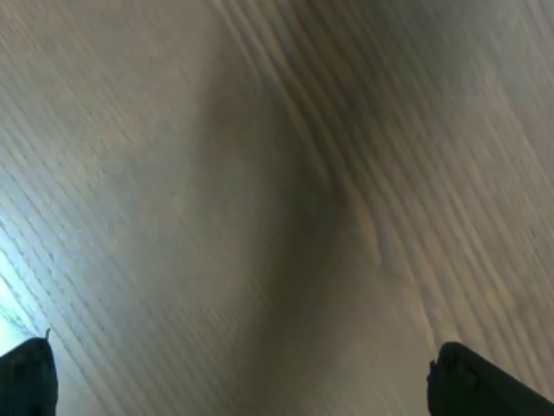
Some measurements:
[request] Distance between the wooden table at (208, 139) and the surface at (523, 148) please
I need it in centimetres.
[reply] 22.4 centimetres.
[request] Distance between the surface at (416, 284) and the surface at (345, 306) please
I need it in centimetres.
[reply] 5.2 centimetres.
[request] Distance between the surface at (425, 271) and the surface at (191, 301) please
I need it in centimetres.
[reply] 15.7 centimetres.
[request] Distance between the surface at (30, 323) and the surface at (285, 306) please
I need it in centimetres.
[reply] 14.4 centimetres.
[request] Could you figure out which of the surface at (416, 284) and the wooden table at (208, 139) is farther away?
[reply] The surface at (416, 284).
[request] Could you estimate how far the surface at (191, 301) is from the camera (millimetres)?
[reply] 294 millimetres.
